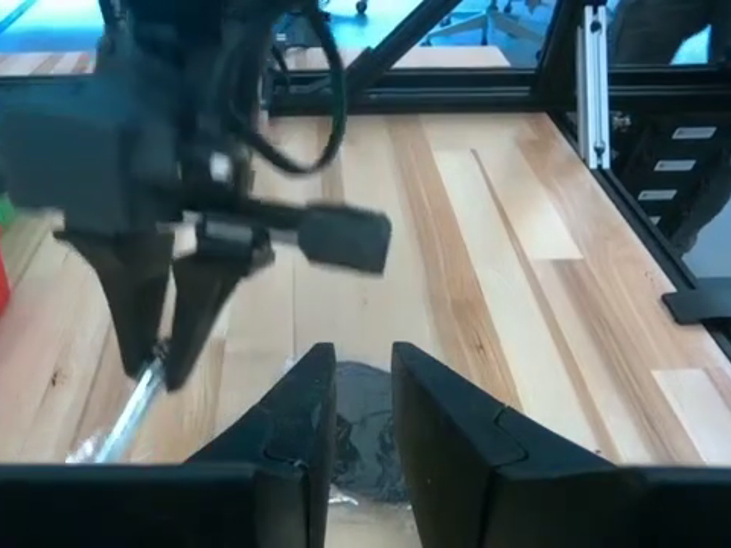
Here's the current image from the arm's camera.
Measure how far the disc is from the gripper's fingertips. (Unit: cm)
Answer: 17.2
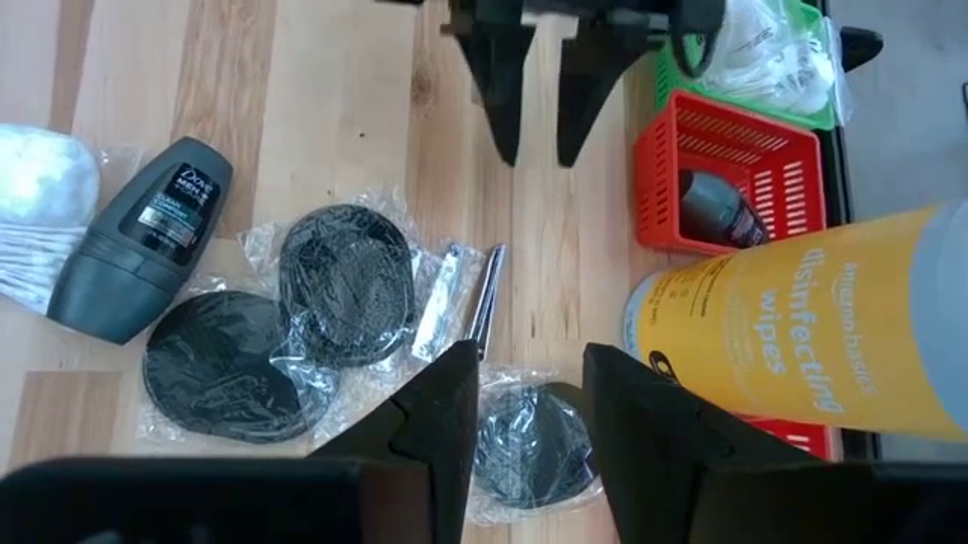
Measure how far the red basket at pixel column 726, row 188 is from the gripper's fingertips. (Unit: cm)
Answer: 32.1
